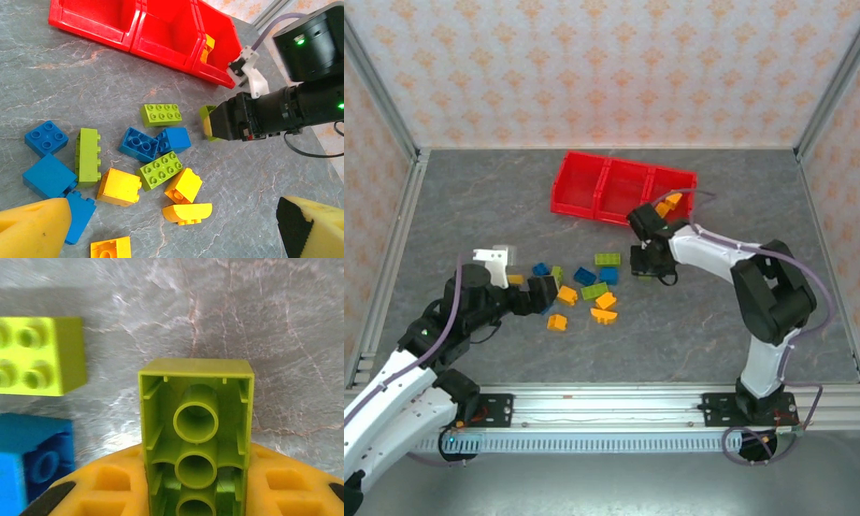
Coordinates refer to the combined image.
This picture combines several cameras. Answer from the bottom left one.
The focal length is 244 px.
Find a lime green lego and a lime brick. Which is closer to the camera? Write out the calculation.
Lime green lego: at (195, 404), depth ≈ 6.7 cm
Lime brick: at (40, 354), depth ≈ 9.4 cm
Depths: 6.7 < 9.4
Answer: lime green lego
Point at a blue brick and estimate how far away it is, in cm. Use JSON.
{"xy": [37, 460], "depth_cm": 10.2}
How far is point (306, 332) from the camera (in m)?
0.098
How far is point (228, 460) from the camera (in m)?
0.077
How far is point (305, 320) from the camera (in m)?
0.097
